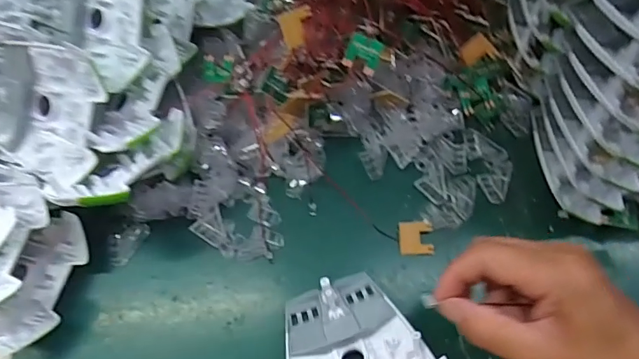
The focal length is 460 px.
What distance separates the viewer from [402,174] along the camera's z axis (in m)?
0.386

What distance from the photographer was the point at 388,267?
14.23 inches

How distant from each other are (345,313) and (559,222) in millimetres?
194

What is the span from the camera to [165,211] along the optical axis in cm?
35.6

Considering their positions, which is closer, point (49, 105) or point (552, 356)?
point (552, 356)

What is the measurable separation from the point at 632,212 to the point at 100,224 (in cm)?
41.8

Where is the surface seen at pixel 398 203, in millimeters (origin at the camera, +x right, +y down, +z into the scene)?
(66, 20, 378)

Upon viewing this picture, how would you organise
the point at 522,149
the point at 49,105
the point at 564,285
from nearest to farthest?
the point at 564,285
the point at 49,105
the point at 522,149

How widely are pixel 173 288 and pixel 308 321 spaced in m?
0.112

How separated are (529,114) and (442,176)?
0.324 ft

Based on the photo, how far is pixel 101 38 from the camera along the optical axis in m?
0.352

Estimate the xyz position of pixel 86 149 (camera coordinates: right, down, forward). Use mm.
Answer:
(-165, -21, 323)

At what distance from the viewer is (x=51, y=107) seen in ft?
1.094

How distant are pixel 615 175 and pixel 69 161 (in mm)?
388

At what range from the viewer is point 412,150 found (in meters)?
0.388

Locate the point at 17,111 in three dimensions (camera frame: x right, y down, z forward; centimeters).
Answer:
(-22.2, -5.0, 33.5)

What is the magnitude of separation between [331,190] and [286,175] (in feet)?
0.134

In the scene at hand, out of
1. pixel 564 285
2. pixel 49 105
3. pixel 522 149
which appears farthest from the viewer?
pixel 522 149

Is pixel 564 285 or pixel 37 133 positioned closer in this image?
pixel 564 285

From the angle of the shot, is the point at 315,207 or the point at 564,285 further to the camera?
the point at 315,207

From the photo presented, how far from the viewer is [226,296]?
0.355 metres

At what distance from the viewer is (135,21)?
0.331 metres

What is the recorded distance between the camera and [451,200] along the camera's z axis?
377mm
